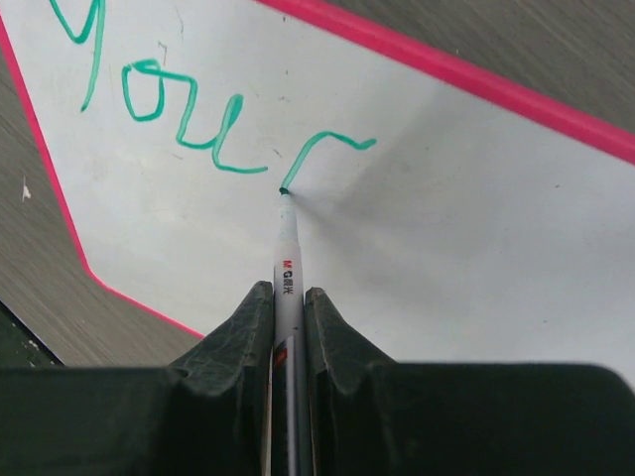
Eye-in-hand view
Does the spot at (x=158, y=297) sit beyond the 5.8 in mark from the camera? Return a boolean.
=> True
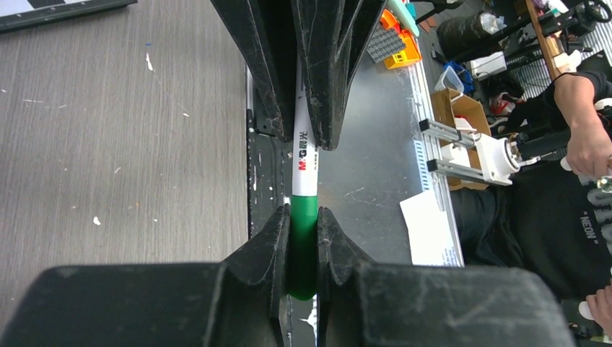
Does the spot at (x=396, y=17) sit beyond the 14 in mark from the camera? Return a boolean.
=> True
